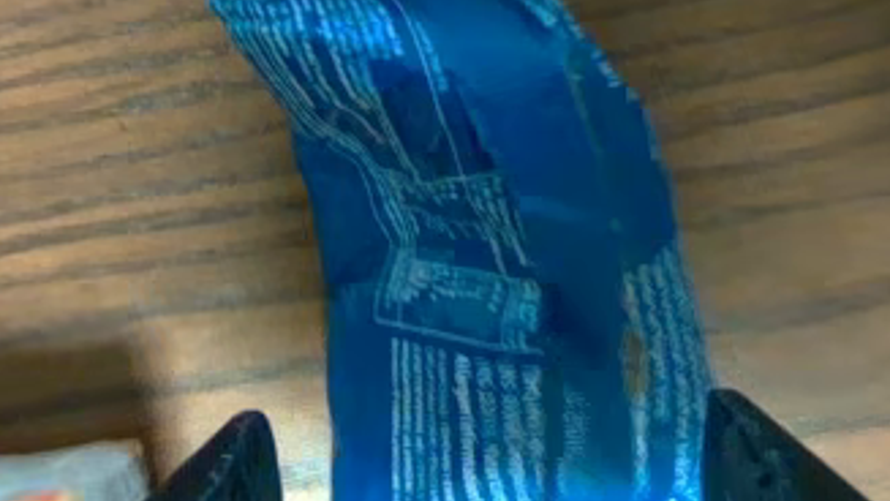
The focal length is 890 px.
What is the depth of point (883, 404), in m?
0.138
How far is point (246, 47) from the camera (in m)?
0.108
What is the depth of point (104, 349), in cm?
14.2
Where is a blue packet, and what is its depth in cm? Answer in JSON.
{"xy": [521, 377], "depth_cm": 10.6}
